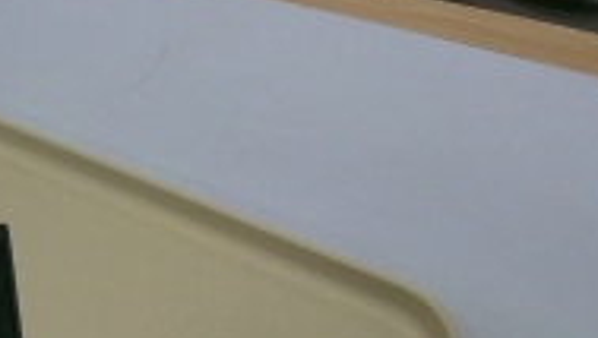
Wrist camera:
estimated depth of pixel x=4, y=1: 49 cm
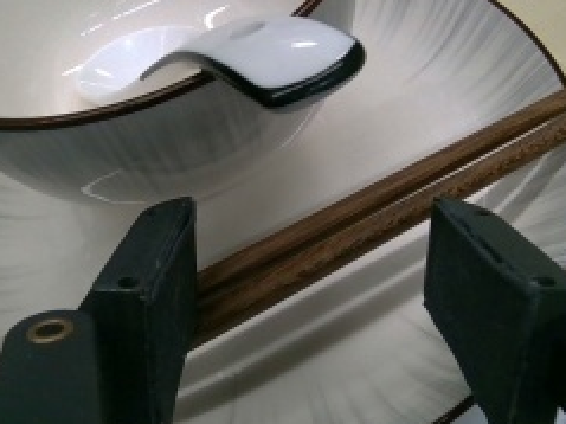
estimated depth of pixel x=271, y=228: 15 cm
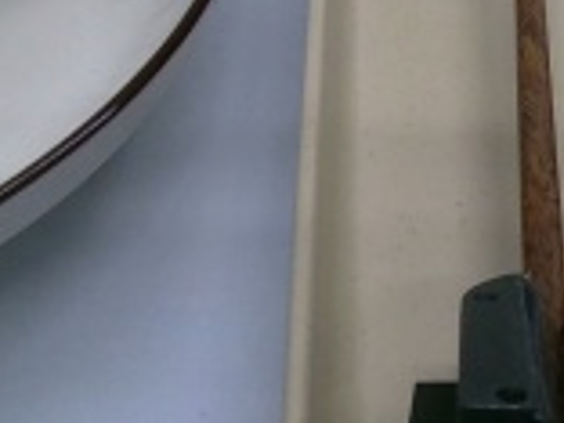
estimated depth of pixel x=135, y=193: 14 cm
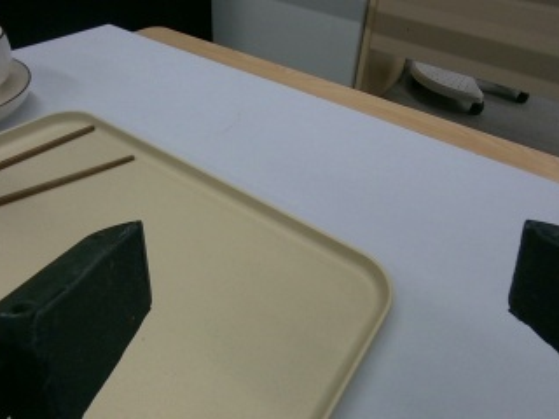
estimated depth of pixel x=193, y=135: 39 cm
